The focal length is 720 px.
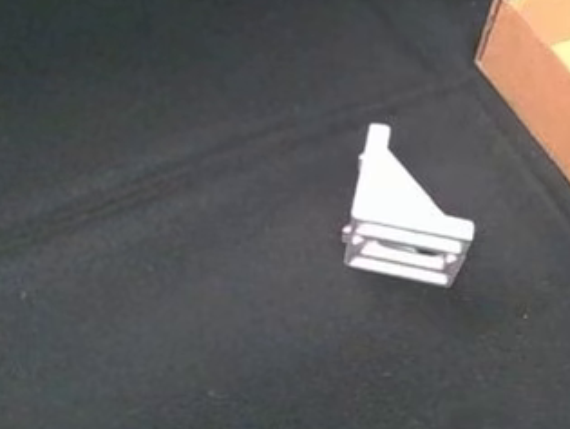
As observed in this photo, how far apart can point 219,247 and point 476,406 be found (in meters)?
0.10

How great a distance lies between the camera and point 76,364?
23.2 centimetres

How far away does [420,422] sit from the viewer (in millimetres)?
226

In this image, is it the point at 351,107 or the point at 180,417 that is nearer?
the point at 180,417

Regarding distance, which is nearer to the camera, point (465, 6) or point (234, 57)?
point (234, 57)

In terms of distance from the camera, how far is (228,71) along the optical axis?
12.06 inches

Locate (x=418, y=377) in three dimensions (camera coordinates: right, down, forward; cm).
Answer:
(4.5, 5.4, 23.5)

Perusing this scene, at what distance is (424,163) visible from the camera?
285 millimetres

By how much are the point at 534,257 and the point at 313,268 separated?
8.3cm

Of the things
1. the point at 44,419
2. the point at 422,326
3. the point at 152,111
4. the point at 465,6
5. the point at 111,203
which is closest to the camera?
the point at 44,419

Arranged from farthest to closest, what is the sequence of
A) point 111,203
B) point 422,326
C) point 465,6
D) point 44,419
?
point 465,6
point 111,203
point 422,326
point 44,419

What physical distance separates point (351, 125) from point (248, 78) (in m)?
0.05

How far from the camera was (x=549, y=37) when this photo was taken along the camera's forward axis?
0.32 m

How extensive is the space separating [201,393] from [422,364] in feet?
0.24

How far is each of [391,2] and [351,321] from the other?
0.17 m

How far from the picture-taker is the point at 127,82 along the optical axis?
300 mm

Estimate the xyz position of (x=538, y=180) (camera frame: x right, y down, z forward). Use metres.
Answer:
(0.101, -0.014, 0.283)

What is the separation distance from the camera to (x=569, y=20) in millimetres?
316

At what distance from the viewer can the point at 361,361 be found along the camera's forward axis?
0.24 metres

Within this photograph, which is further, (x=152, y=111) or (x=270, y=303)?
(x=152, y=111)

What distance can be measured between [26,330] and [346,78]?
0.540 feet

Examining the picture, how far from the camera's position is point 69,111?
290 mm

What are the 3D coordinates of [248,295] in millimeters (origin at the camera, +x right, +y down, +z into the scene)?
(-13, 29, 248)
